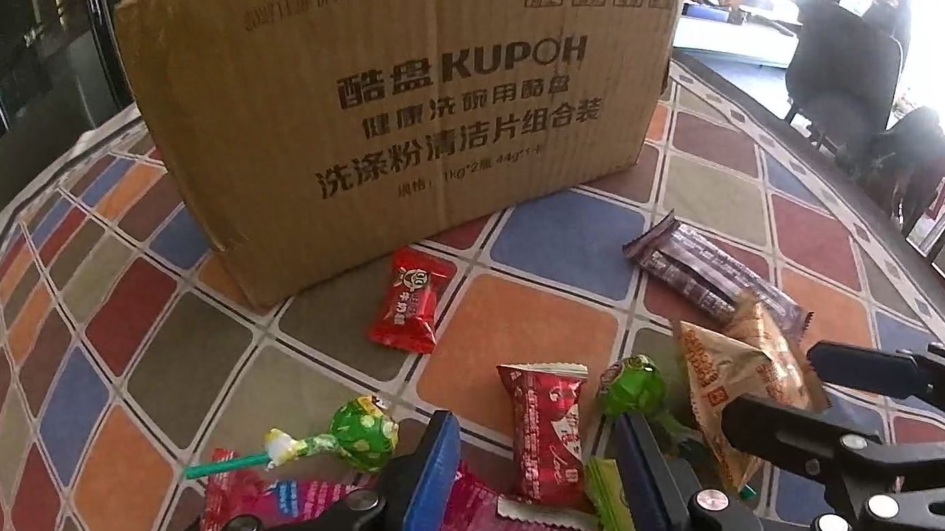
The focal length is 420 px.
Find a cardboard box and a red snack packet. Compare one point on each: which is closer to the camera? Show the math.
Cardboard box: at (345, 92), depth ≈ 11.6 cm
Red snack packet: at (406, 325), depth ≈ 16.2 cm
Comparison: 11.6 < 16.2
Closer: cardboard box
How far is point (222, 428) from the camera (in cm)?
13.7
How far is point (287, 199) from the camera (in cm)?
13.4
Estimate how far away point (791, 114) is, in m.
1.168
